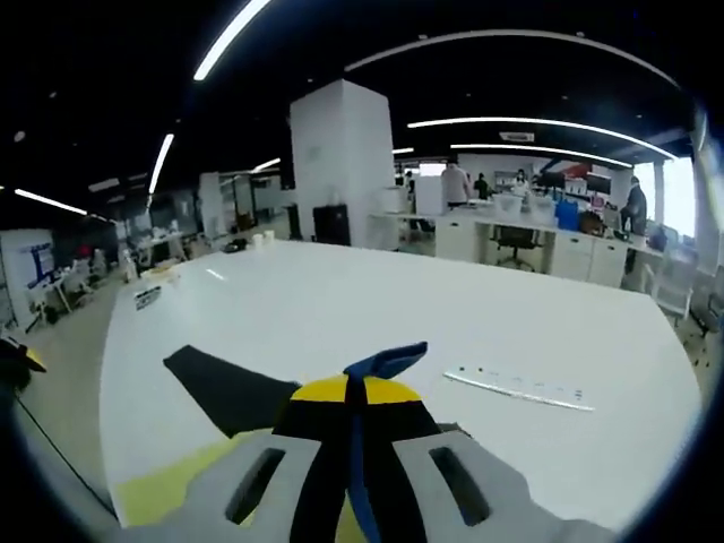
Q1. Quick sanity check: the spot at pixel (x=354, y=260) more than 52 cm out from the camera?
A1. yes

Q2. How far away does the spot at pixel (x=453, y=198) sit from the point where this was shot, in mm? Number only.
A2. 4064

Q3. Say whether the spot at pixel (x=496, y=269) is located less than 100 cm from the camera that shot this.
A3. yes

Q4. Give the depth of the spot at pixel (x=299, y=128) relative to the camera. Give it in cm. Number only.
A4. 283

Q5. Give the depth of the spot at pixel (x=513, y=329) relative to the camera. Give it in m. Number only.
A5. 0.43

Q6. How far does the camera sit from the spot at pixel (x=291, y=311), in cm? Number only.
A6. 61

